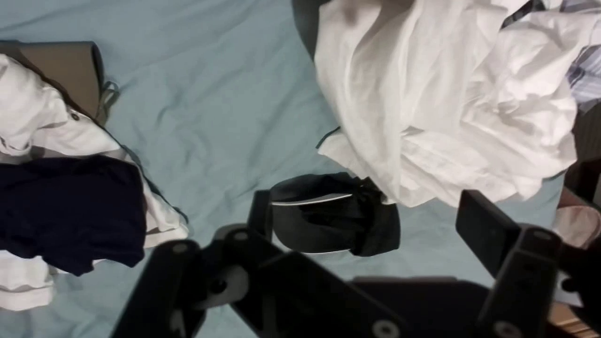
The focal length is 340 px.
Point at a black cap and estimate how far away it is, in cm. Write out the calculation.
Position in the image: (328, 218)
Endpoints: (332, 252), (337, 173)
Apparent span = √((337 - 332)² + (252 - 173)²) = 79 px
True span ≈ 14.0 cm
Distance = focal length × true span / apparent span = 340 × 14.0 / 79 = 60.3 cm
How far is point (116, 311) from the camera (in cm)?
68.3
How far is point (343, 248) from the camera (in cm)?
59.2
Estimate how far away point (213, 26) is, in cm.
40.1
